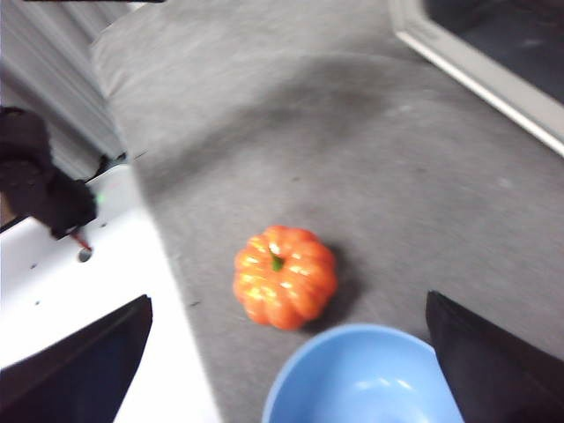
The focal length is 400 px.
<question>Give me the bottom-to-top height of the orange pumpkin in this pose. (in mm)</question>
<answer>I'd say 54 mm.</answer>
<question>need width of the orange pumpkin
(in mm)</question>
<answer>The orange pumpkin: about 82 mm.</answer>
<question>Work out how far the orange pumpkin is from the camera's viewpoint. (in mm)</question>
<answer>302 mm from the camera.</answer>
